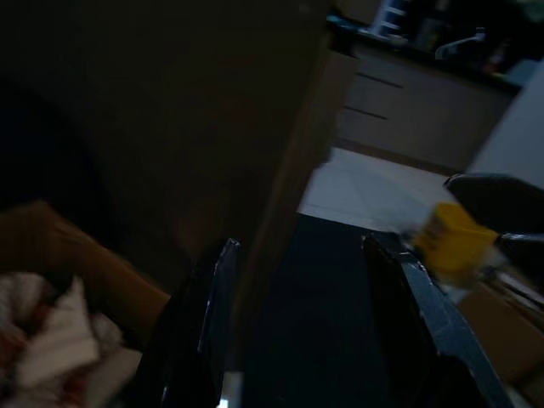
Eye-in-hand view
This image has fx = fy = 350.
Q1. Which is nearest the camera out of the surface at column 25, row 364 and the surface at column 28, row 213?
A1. the surface at column 25, row 364

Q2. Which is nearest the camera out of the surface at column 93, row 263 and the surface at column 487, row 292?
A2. the surface at column 93, row 263

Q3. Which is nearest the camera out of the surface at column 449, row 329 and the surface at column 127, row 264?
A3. the surface at column 449, row 329

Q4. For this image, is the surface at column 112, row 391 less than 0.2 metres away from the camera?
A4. no

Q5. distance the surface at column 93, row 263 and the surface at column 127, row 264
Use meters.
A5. 0.049 metres

